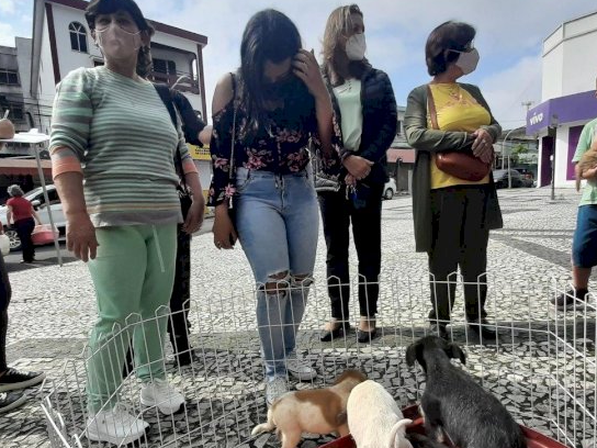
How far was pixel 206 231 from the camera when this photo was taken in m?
10.6

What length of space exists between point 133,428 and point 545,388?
1.55 m

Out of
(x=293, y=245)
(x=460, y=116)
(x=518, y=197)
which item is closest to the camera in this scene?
(x=293, y=245)

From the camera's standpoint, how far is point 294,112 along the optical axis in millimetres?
1804

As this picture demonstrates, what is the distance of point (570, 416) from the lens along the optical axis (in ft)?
5.04

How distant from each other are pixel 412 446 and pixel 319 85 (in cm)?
133

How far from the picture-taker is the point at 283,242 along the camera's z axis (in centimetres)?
175

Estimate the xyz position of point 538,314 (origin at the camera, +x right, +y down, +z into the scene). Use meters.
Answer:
(1.52, 0.57, 2.72)

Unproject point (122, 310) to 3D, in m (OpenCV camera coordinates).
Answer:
(-0.61, 0.30, 1.56)

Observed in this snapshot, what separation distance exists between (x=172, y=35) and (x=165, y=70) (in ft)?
4.81

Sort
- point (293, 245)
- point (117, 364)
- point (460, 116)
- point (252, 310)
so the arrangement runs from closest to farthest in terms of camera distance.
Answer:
point (117, 364) → point (293, 245) → point (460, 116) → point (252, 310)

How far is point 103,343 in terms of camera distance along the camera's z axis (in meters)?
1.44

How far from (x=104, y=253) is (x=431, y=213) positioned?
1561 mm

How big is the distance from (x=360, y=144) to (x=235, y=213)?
3.03ft

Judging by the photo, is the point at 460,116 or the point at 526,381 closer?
the point at 526,381

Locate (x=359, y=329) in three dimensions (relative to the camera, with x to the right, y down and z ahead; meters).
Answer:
(0.33, 0.58, 2.37)

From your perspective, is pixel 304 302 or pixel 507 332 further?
pixel 507 332

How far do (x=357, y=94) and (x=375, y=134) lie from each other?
9.0 inches

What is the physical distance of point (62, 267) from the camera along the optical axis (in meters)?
6.51

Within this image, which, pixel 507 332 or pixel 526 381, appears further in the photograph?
pixel 507 332

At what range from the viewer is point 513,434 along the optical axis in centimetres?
103

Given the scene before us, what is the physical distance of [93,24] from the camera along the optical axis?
64.8 inches

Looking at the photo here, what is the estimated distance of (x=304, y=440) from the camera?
156cm
